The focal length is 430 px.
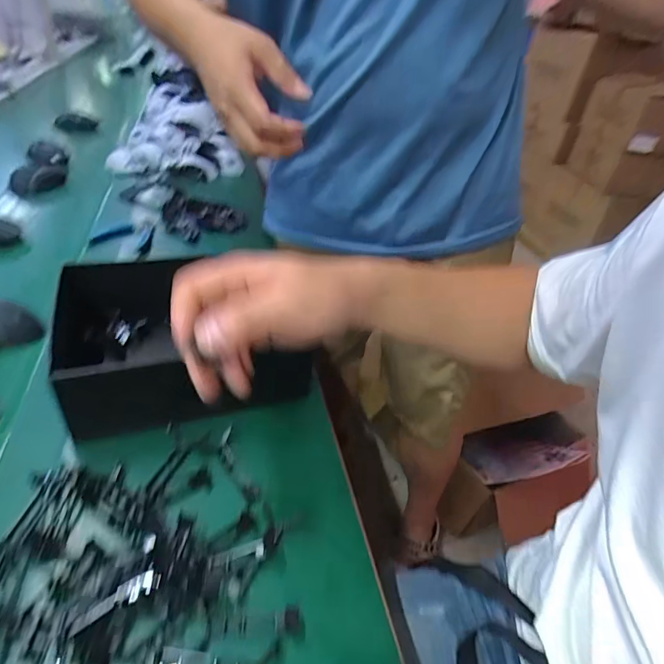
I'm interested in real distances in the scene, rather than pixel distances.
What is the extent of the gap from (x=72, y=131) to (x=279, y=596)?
1247 mm

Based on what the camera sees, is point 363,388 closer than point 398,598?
No

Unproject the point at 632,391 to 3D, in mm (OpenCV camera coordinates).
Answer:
(201, 40, 287)

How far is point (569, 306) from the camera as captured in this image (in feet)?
1.15

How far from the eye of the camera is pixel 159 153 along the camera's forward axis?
3.044ft

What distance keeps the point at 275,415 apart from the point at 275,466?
0.05 m

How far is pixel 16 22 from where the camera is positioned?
154.8 centimetres

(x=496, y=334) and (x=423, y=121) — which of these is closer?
(x=496, y=334)

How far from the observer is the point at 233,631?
0.29 meters

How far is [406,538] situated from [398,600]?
1.965 feet

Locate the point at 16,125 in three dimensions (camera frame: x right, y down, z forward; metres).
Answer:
(-0.962, -0.630, 1.303)

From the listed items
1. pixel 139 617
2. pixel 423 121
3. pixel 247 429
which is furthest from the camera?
pixel 423 121

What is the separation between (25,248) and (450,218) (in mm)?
656

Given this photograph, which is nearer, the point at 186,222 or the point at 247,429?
the point at 247,429

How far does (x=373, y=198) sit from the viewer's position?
59.1 cm

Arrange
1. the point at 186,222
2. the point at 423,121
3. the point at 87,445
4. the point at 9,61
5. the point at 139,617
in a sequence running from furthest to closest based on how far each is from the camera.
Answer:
the point at 9,61
the point at 186,222
the point at 423,121
the point at 87,445
the point at 139,617

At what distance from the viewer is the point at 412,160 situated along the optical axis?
55.4cm

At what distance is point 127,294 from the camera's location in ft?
1.67

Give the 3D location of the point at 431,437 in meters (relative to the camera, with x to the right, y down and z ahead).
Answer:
(0.187, 0.197, 0.802)

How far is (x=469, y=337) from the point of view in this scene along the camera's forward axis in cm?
40.7

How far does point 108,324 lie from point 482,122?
52.3 centimetres

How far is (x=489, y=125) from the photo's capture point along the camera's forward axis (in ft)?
1.80

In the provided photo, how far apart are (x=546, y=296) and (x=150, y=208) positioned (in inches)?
28.12
